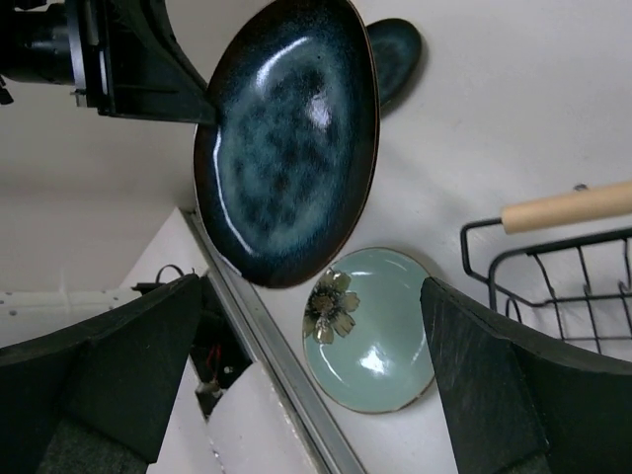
Which is the closer one to the gripper tips, the dark glossy plate at (x=283, y=168) or the painted flower?
dark glossy plate
What's the lateral misalignment of the floral plate at (x=365, y=345) relative to the jaws in centimetres? Roughly is fine.
right by 6
Is the gripper going to be short of the floral plate at (x=365, y=345) even after moving 30 cm in the direction it points? Reply YES or NO.
NO
